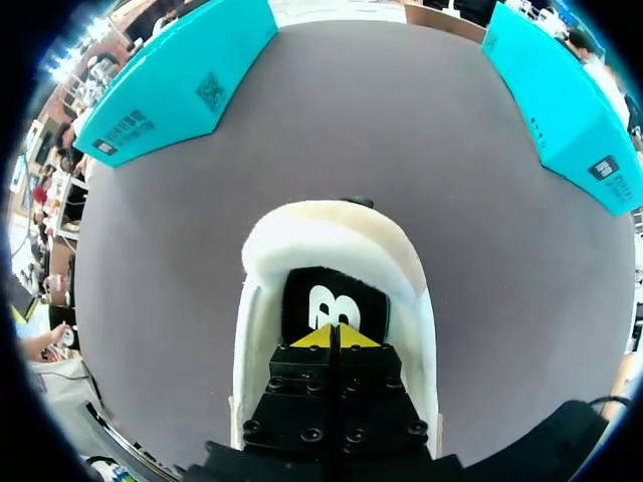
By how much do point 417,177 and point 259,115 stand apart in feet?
0.60

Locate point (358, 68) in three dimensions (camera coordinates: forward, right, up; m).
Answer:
(0.194, 0.028, 0.224)

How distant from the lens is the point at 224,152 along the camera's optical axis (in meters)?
0.19

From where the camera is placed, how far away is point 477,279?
14.8 centimetres

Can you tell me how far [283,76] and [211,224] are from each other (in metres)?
0.21

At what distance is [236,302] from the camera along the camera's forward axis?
16.5cm

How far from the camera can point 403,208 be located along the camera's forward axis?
0.16m

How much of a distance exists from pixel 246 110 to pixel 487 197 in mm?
278

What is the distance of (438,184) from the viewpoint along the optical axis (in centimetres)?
16.3

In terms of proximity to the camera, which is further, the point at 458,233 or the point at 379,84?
the point at 379,84

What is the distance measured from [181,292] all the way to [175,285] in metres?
0.01

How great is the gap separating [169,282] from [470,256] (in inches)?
11.72

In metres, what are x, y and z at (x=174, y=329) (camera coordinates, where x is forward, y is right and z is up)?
(0.167, -0.177, -0.090)

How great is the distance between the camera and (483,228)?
0.504ft

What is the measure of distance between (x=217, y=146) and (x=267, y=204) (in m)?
0.11

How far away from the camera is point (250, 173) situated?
0.600 ft

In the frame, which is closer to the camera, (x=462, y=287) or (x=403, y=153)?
(x=462, y=287)

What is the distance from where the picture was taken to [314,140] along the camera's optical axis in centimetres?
18.1

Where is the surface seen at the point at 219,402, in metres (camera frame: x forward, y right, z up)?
(0.150, -0.122, -0.162)

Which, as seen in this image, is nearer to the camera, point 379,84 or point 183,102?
point 183,102

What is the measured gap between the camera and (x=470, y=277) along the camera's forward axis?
0.489ft
